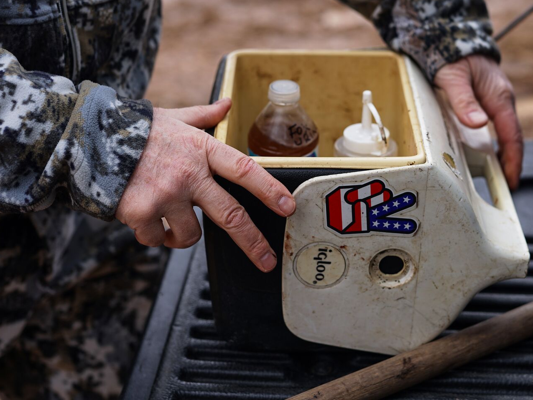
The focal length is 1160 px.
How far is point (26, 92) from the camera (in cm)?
97.6
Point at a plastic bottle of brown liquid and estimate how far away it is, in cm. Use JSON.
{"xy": [284, 125], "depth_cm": 112.5}
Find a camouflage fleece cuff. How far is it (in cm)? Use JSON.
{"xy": [101, 148], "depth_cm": 98.2}
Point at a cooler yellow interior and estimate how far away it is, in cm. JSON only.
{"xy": [324, 100], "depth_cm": 124.1}
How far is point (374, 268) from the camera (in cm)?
104.1
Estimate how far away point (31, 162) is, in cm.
98.1
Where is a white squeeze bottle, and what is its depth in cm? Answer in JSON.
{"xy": [366, 135], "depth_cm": 112.0}
